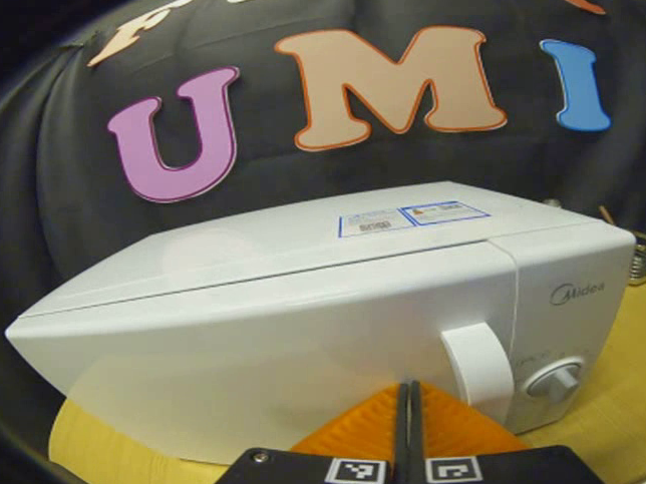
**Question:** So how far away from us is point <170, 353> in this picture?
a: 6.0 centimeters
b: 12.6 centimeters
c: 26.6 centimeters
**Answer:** b: 12.6 centimeters

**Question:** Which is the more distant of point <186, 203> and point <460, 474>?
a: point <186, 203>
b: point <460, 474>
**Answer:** a: point <186, 203>

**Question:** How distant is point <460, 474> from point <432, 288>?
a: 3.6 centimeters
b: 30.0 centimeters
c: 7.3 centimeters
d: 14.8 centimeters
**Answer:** c: 7.3 centimeters

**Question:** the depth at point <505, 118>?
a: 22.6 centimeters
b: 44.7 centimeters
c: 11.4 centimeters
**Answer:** b: 44.7 centimeters

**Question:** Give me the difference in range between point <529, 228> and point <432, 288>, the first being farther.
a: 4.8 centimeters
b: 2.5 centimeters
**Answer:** b: 2.5 centimeters

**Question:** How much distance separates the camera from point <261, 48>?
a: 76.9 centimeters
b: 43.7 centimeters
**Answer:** b: 43.7 centimeters

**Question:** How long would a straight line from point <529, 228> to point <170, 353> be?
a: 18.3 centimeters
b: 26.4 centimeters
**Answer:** a: 18.3 centimeters

